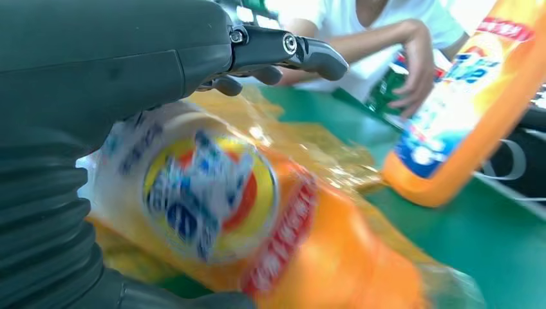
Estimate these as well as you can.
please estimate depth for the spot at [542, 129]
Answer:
About 425 millimetres from the camera.
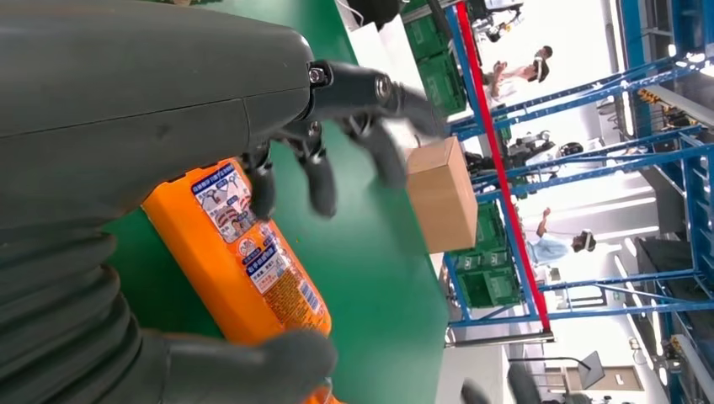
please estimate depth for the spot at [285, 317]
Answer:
About 283 millimetres from the camera.
